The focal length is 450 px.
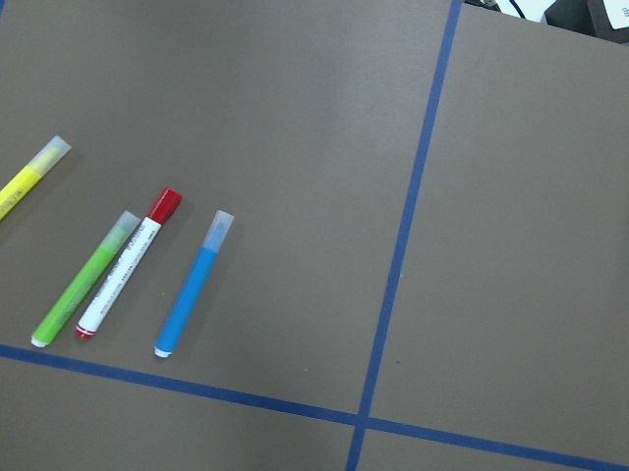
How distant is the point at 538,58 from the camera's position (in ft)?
1.434

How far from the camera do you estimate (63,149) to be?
15.56 inches

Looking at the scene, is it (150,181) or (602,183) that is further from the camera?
(602,183)

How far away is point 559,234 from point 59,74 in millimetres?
480

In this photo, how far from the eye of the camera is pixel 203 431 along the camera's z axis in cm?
39.2

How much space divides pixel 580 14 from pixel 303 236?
0.404 metres

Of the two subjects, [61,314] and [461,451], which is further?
[461,451]

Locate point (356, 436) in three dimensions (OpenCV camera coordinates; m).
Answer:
(0.037, 0.180, 0.402)

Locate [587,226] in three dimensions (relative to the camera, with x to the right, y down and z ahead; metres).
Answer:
(0.259, -0.007, 0.431)

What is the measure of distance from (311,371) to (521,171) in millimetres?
271

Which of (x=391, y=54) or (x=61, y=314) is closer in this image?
(x=61, y=314)

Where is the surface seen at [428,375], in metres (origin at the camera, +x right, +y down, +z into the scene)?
(0.102, 0.128, 0.410)

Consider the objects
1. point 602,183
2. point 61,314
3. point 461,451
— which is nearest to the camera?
point 61,314

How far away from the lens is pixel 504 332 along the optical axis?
418 mm

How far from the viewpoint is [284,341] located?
15.81 inches

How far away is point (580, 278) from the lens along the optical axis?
42.7 cm

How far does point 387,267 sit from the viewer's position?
41.3 centimetres

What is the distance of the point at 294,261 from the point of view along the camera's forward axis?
0.407 meters

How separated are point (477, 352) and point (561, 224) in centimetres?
14.6

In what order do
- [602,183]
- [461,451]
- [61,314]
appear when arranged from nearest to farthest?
1. [61,314]
2. [461,451]
3. [602,183]

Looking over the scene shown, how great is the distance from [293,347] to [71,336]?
19.1cm

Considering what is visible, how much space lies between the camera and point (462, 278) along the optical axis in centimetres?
41.8

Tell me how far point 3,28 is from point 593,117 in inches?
21.69
